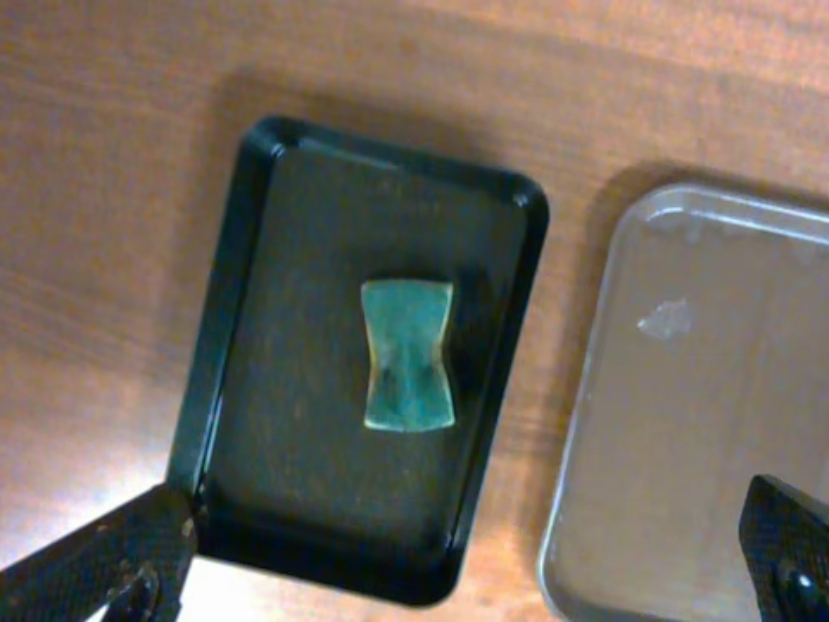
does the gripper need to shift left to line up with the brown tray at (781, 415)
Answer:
no
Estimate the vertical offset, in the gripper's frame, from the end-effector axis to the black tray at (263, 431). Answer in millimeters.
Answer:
The gripper should go 163 mm down.
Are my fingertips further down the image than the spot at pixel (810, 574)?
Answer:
No.
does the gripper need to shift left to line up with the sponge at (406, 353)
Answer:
yes
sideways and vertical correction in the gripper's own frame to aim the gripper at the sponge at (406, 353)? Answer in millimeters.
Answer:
Move 39 mm left and 101 mm down.
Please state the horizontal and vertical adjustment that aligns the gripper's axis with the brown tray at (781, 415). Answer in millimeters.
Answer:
You'd move 209 mm right and 156 mm down.
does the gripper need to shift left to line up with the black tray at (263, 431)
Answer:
yes
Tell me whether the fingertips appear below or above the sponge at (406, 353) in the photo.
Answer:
In the photo, the fingertips are below the sponge at (406, 353).
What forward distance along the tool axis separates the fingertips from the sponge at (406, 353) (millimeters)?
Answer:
226 mm ahead.
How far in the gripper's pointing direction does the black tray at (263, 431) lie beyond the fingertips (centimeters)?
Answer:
23 cm more.
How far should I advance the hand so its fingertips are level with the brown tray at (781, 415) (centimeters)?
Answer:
24 cm from the fingertips.
